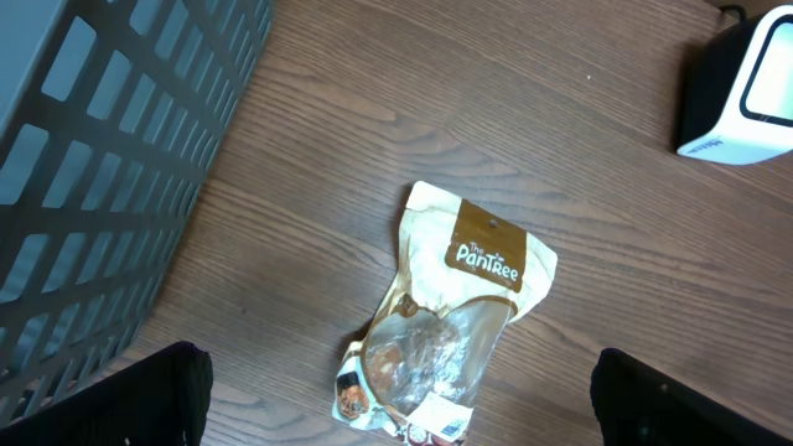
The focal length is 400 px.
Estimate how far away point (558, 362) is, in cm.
39.0
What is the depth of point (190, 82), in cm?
22.7
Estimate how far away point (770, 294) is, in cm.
42.5
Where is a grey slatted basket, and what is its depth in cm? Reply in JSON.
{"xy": [125, 76], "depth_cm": 16.2}
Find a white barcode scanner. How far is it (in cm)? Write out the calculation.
Location: (736, 125)
Opposite edges: (735, 25), (735, 164)
Apparent size = 164 − 25 = 139 px
True size ≈ 13.2 cm
Depth = focal length × true size / apparent size = 400 × 13.2 / 139 = 38.0 cm
